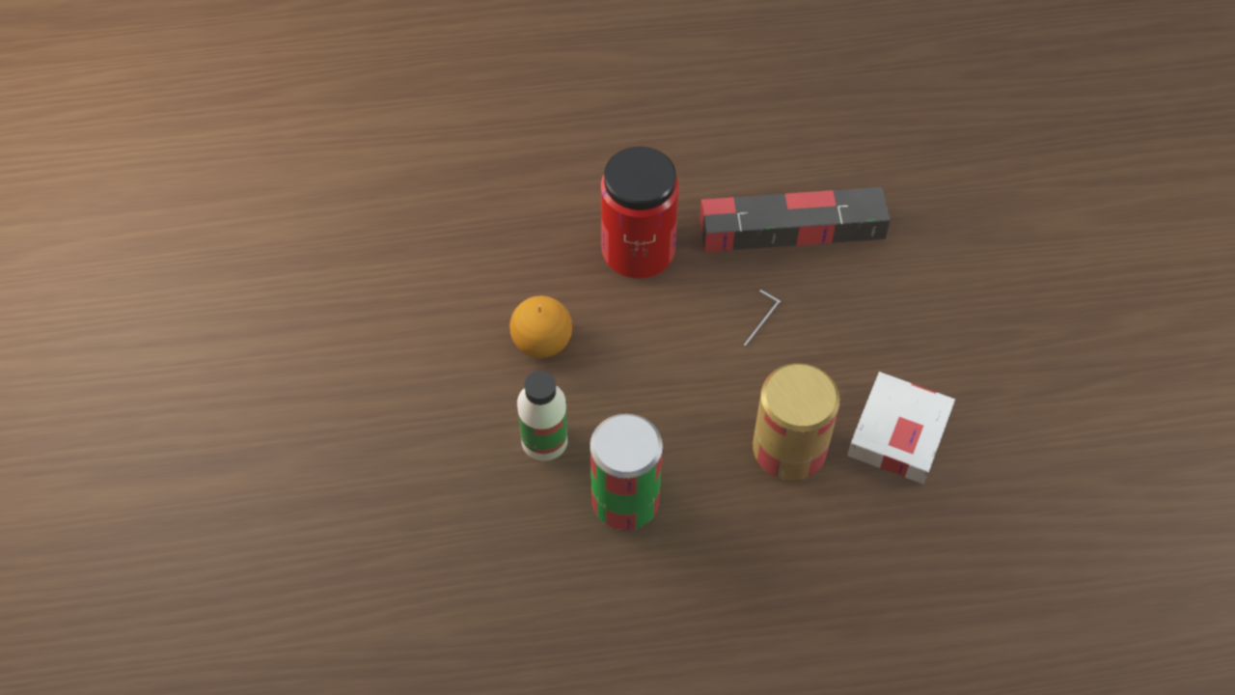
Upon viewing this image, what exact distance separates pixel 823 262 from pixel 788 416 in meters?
0.280

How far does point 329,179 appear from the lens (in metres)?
1.726

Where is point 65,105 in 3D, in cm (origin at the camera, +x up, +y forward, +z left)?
(27.8, 178.0, 63.5)

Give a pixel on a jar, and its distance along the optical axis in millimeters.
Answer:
[639,211], 1555 millimeters

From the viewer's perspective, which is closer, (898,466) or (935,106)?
(898,466)

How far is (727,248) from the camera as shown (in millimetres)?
1673

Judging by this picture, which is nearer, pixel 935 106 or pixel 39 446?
pixel 39 446

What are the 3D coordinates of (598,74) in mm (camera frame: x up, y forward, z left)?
(318, 1806, 22)

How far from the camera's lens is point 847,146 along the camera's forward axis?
175.1 centimetres

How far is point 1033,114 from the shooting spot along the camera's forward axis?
69.92 inches

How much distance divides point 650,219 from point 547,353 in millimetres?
172

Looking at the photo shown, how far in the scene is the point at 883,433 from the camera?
152.8 cm

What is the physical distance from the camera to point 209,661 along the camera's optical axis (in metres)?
1.435

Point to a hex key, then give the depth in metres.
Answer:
(765, 318), 1.628 metres

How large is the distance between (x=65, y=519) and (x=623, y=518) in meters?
0.545

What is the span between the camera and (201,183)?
1722 mm

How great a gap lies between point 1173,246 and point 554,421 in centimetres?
71.6

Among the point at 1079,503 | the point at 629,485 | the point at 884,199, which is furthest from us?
the point at 884,199

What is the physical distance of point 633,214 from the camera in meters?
1.556
